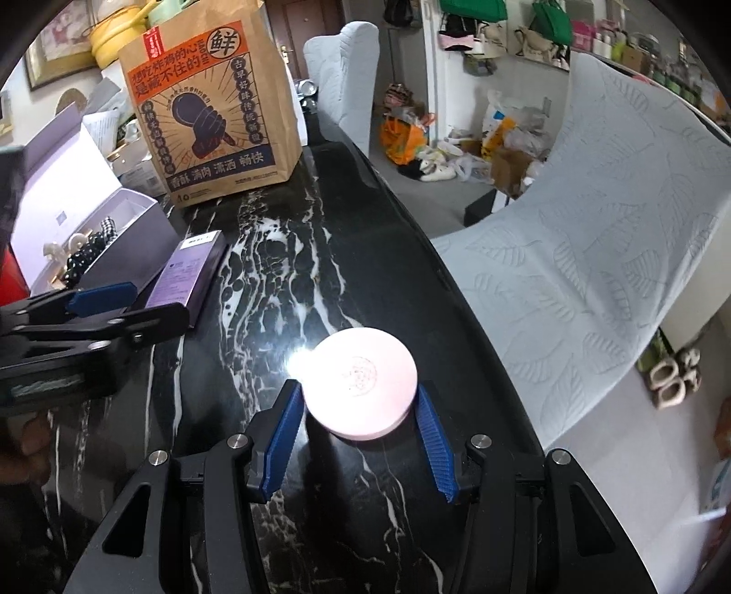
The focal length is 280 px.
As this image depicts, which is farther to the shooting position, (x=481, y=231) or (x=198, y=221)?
(x=481, y=231)

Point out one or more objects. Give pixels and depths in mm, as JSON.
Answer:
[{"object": "black marble bench", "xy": [283, 274], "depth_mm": 191}]

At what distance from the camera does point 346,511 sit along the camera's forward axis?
102mm

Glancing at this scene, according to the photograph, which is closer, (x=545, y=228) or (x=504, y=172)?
(x=545, y=228)

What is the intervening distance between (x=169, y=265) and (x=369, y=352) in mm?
191

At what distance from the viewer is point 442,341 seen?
14.7 cm

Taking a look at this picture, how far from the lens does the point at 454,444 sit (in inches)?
2.99

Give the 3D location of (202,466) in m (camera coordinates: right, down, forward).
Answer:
(-0.048, 0.047, 0.067)

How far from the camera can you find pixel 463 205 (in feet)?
4.577

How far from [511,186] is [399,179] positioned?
0.693 m

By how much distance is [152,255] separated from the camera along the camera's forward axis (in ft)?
0.681

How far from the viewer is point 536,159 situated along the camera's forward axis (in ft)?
3.823

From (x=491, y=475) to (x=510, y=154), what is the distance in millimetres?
1798

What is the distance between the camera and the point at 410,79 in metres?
1.610

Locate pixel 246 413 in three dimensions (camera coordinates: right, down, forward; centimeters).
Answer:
(-6.1, 5.4, 13.5)

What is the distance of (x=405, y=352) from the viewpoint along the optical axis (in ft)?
0.396

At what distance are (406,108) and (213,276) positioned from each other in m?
1.991

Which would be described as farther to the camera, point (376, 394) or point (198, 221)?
point (198, 221)
